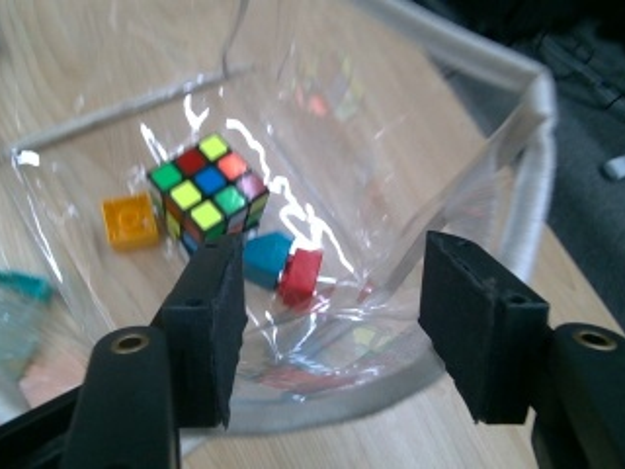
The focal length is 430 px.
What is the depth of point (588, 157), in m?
1.426
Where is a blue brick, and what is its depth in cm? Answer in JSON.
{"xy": [268, 249], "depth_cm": 28.5}
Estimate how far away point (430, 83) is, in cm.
44.0
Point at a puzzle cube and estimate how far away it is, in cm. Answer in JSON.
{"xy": [213, 190], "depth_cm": 26.5}
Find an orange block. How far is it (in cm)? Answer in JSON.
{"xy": [127, 212], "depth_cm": 28.6}
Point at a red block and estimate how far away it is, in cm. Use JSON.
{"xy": [297, 286], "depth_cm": 27.7}
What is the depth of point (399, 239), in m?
0.347
